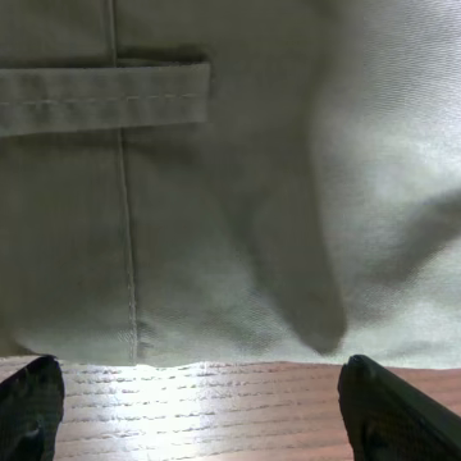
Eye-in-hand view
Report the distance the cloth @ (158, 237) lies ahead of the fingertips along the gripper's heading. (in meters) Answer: 0.035 m
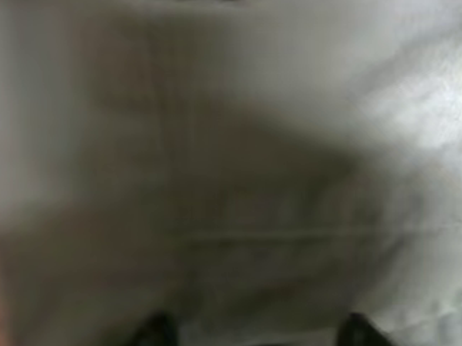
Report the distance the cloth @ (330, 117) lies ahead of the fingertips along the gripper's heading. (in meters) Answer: 0.061 m
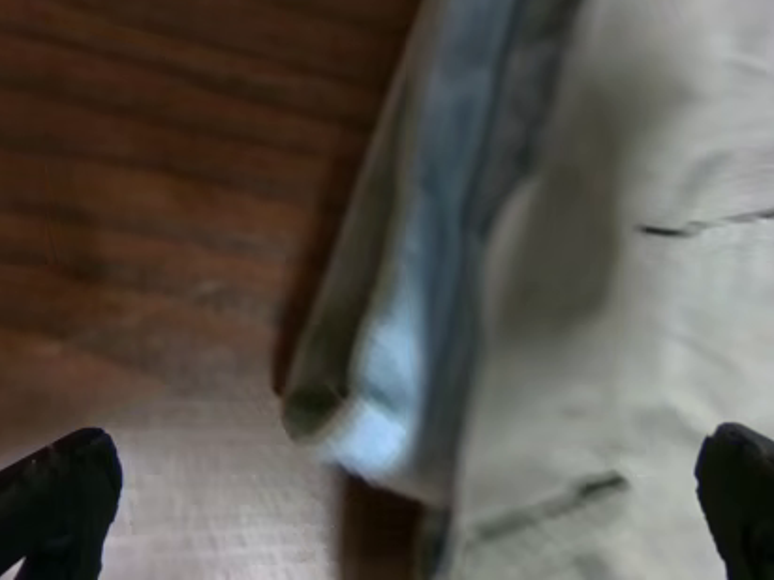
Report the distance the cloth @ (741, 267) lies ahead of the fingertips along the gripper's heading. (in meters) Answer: 0.095 m
